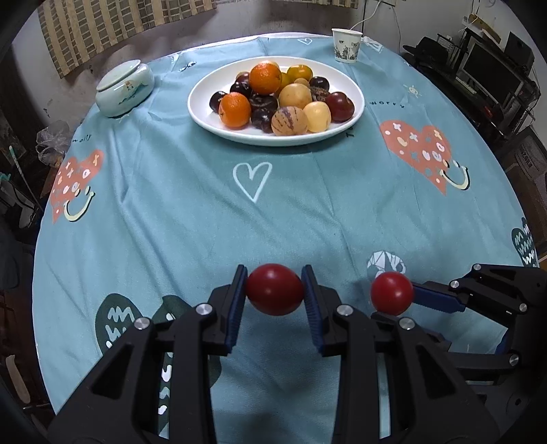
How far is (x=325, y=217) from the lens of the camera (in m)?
0.199

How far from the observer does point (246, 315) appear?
160 millimetres

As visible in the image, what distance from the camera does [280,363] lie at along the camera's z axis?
0.141 m

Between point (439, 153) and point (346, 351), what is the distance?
334 mm

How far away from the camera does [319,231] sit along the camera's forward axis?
19.4 cm

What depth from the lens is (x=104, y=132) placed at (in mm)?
273

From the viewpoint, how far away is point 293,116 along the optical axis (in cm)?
20.1

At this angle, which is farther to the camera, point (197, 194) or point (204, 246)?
point (197, 194)

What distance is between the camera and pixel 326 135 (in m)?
0.209

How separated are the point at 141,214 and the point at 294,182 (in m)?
0.174

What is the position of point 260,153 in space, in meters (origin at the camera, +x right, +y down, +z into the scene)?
(-0.015, -0.073, 0.233)

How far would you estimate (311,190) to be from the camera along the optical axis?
0.211 meters

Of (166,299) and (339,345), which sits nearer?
(339,345)

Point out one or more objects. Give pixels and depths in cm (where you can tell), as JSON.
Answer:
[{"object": "lidded ceramic jar", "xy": [123, 88], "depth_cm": 25.8}, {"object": "white plate", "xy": [204, 118]}, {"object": "paper cup", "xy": [346, 44], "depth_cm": 32.8}, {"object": "oval red fruit", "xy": [275, 289], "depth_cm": 10.2}, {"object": "teal tablecloth", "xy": [191, 218], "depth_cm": 20.0}]

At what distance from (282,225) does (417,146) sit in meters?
0.239

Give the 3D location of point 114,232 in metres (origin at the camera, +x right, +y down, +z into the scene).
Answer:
(-0.183, 0.019, 0.191)

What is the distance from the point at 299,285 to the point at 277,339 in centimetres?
7.7

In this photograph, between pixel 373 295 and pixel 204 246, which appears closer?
pixel 373 295
